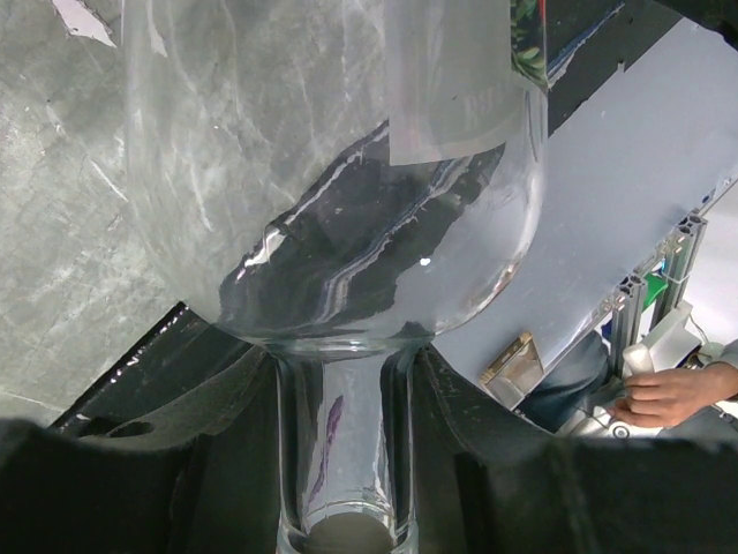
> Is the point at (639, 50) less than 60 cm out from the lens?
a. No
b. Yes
b.
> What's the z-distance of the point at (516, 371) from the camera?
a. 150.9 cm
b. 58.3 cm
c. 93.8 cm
b.
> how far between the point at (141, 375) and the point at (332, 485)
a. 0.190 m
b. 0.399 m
a.
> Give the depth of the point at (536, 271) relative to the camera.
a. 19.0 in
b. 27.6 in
a.
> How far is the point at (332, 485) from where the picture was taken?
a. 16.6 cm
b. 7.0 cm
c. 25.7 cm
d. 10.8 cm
d.
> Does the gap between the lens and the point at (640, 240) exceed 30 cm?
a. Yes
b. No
a.
